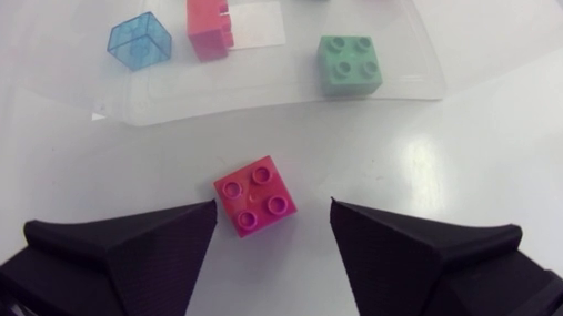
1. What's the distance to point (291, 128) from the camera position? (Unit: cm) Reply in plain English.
The range from the camera to point (291, 128) is 14 cm.
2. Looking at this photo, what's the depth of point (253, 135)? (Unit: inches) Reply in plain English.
Along the camera's viewing axis, point (253, 135) is 6 in out.
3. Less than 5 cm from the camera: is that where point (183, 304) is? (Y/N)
N
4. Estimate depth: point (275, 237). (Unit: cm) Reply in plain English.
The distance from the camera to point (275, 237) is 14 cm.
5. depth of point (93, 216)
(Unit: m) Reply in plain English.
Seen from the camera, point (93, 216) lies at a depth of 0.13 m.
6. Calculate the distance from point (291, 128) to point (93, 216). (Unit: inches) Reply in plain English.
A straight line from point (291, 128) to point (93, 216) would be 6 in long.
